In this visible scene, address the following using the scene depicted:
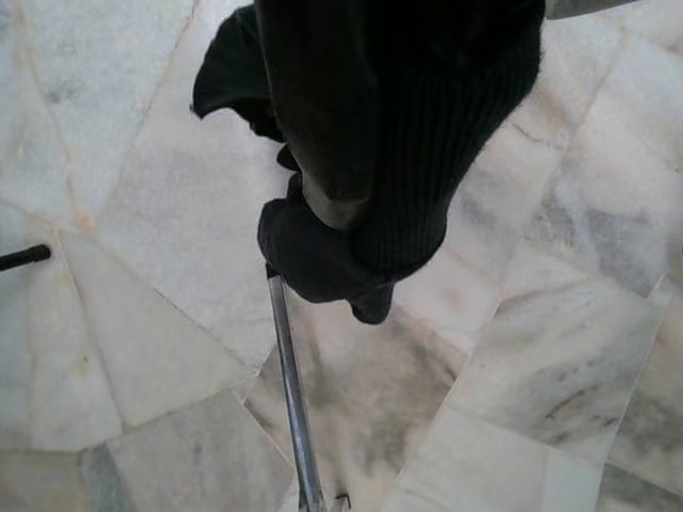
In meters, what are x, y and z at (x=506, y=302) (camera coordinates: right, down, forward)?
(0.263, 0.068, 0.675)

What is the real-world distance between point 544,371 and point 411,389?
8.97 inches

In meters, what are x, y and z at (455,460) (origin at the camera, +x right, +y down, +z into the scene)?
(0.192, 0.342, 0.715)

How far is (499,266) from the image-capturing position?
0.664m

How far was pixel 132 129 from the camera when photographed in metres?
0.589

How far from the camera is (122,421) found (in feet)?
2.157

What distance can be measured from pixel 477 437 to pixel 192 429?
1.545 feet

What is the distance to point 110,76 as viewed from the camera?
0.575 meters

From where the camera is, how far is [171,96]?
1.923 feet

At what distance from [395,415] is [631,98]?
0.614 m

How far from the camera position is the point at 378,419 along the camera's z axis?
27.17 inches

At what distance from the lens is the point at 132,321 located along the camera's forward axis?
633mm

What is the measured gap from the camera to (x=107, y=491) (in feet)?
2.212

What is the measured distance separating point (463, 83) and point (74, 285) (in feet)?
2.216

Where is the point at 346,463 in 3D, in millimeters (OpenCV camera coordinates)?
(7, 339, 698)

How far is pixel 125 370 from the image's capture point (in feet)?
2.113

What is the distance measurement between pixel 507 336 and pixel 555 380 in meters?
0.122

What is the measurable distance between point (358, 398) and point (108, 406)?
0.391 meters
